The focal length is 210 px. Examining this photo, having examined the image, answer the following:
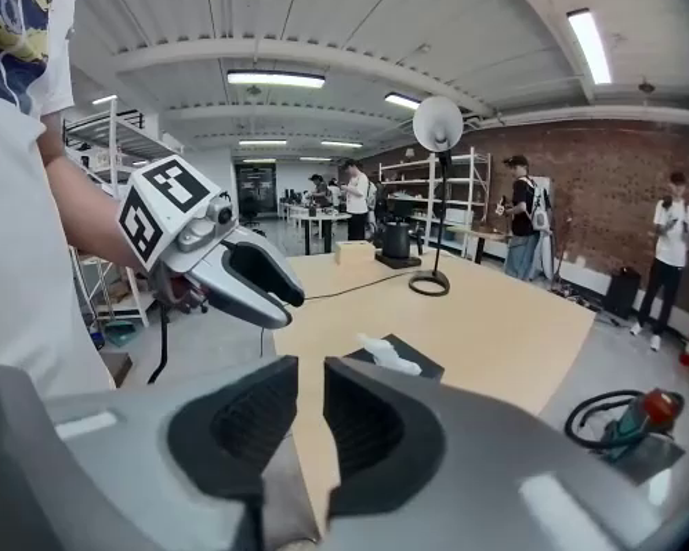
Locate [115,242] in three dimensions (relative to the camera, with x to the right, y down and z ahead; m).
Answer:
(-0.270, -0.033, 0.158)

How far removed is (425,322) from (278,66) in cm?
334.9

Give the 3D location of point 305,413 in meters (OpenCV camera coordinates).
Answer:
(-0.053, 0.215, 0.292)

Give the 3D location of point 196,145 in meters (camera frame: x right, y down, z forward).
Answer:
(-3.790, -3.387, 3.986)

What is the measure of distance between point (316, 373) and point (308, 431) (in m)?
0.115

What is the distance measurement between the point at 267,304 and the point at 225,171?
6.081 metres

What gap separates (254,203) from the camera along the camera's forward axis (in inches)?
195.39

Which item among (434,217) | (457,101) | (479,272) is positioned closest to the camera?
(479,272)

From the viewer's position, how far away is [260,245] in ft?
0.709

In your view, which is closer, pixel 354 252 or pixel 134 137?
pixel 354 252

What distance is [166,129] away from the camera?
2.711m

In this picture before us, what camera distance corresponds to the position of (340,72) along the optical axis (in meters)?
2.186

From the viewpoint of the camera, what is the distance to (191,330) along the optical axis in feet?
4.849

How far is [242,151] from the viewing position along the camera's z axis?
4.557 m

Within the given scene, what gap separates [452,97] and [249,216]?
5.153 meters

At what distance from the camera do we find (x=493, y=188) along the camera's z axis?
3410 mm

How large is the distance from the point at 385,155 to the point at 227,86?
446.7cm

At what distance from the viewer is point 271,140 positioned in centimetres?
418.8

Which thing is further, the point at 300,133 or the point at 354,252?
the point at 300,133

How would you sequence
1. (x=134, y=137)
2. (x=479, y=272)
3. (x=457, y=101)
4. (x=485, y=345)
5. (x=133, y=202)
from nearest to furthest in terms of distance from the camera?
(x=133, y=202) → (x=485, y=345) → (x=479, y=272) → (x=134, y=137) → (x=457, y=101)

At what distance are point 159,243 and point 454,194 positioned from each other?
4.950 m

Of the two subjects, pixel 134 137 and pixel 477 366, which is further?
pixel 134 137

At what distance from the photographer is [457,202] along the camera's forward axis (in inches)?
148.40
